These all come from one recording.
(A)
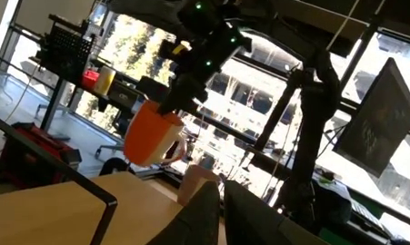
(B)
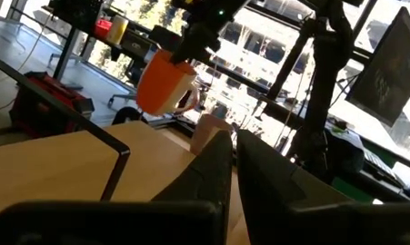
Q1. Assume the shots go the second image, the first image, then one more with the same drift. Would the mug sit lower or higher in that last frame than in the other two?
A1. Lower

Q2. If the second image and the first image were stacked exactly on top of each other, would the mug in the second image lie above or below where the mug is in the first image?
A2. Above

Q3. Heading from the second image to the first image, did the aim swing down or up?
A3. Up

